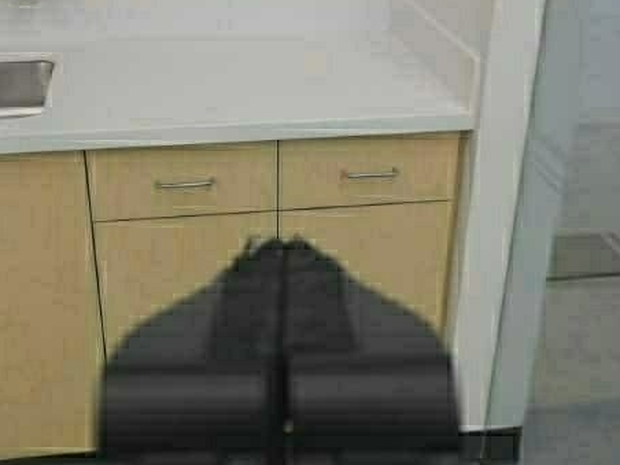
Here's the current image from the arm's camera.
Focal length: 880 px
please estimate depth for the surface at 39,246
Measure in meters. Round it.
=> ~1.53 meters.
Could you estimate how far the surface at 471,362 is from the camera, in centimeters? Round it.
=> ~175 centimeters.
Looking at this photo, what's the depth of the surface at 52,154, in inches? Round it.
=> ~57 inches.
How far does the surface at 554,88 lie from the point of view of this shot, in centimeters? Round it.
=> ~149 centimeters.
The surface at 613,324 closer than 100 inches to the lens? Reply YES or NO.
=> YES.
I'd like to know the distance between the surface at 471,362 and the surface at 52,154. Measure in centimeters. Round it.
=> ~89 centimeters.
